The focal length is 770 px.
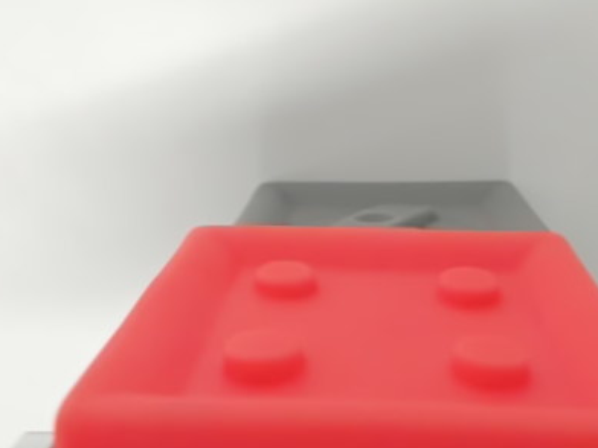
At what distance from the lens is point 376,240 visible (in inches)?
4.46

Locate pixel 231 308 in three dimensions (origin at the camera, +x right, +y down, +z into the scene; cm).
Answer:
(-0.8, 1.1, 9.8)

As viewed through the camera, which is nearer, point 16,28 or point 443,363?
point 443,363

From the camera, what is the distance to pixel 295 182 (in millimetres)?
169

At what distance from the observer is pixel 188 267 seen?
4.18 inches

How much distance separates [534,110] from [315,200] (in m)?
0.05

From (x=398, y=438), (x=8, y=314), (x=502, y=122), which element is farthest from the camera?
(x=8, y=314)

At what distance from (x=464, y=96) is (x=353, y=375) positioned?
95 millimetres

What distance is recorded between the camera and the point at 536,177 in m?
0.16

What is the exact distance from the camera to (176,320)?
92mm

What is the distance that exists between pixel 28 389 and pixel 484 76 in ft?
0.41

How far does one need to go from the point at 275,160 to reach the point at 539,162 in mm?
57

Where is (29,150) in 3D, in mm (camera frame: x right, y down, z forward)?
(-57, -16, 173)

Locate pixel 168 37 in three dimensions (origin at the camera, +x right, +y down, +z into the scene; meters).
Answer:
(-0.026, -0.038, 0.164)

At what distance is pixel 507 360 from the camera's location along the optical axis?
0.257ft

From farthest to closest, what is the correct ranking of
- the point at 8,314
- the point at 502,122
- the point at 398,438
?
the point at 8,314, the point at 502,122, the point at 398,438

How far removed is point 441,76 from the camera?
15.9 cm

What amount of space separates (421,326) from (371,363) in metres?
0.01

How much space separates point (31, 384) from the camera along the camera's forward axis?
0.617 feet

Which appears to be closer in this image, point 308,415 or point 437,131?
point 308,415

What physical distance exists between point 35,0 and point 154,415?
11.7 cm

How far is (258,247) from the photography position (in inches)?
4.48
